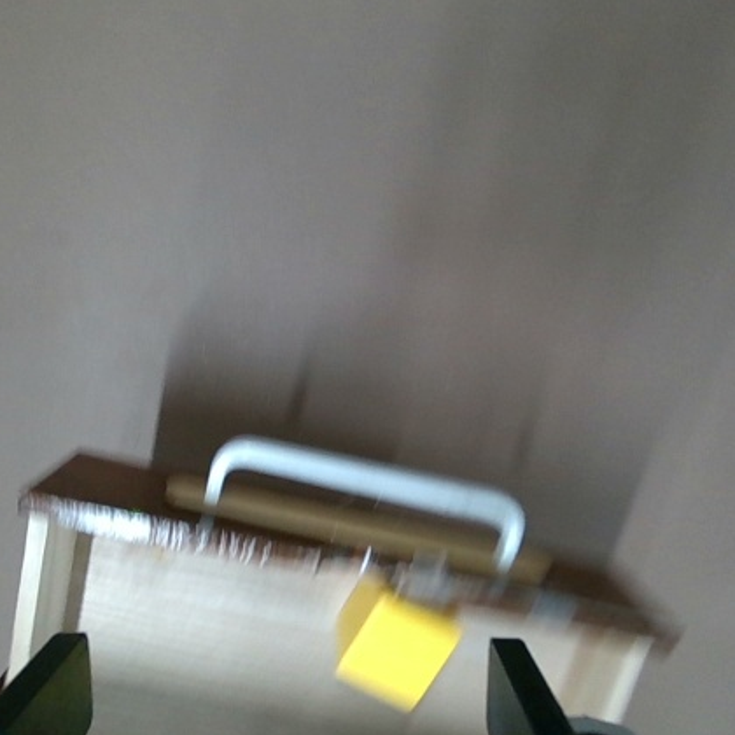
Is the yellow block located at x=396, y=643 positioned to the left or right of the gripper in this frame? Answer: I'm going with right.
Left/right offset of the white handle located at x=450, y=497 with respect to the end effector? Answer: For the white handle located at x=450, y=497: 2.9 inches right.
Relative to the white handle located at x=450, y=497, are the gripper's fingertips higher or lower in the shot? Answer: In the shot, the gripper's fingertips appear lower than the white handle located at x=450, y=497.
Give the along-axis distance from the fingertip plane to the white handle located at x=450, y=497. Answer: About 8.5 inches, forward only.
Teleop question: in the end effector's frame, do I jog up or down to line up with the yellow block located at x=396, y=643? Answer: In the gripper's own frame, the vertical direction toward the yellow block located at x=396, y=643 is down.
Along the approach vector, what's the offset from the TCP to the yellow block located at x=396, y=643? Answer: Around 7.4 inches forward.
